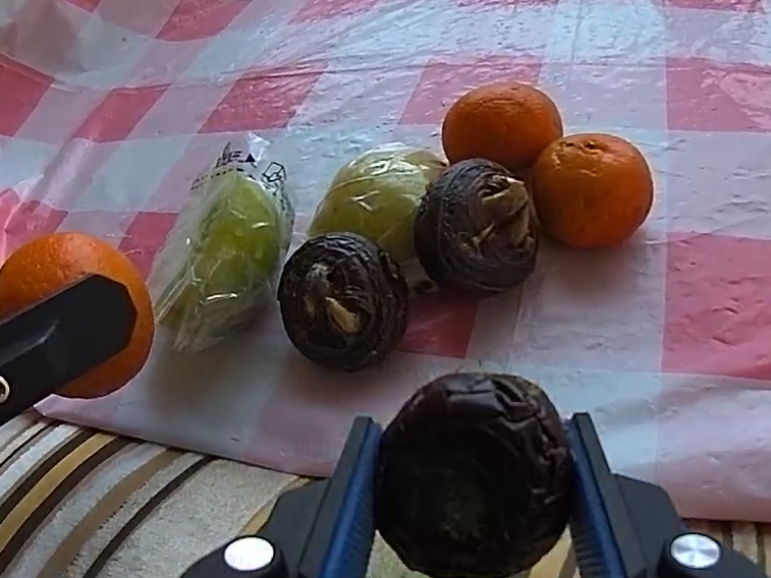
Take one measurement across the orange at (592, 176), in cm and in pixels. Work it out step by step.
Real span ≈ 3.5 cm
Opposite edges: (592, 133), (592, 246)
Span in the image = 246 - 133 = 113 px
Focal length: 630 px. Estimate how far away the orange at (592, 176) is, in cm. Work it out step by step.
Distance = focal length × real span / span in the image = 630 × 3.5 / 113 = 19.5 cm
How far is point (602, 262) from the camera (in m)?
0.20
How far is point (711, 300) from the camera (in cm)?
18.2
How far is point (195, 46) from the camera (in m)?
0.37
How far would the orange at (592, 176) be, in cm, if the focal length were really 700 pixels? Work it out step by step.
Distance = focal length × real span / span in the image = 700 × 3.5 / 113 = 21.7 cm
